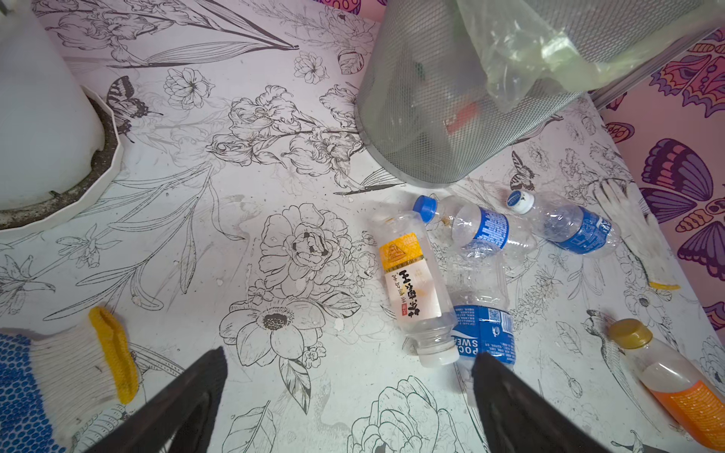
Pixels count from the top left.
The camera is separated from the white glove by 51.1 cm.
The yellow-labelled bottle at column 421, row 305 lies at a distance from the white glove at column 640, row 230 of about 57.2 cm.
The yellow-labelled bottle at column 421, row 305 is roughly 6.4 cm across.
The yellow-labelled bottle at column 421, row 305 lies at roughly 26.4 cm from the camera.
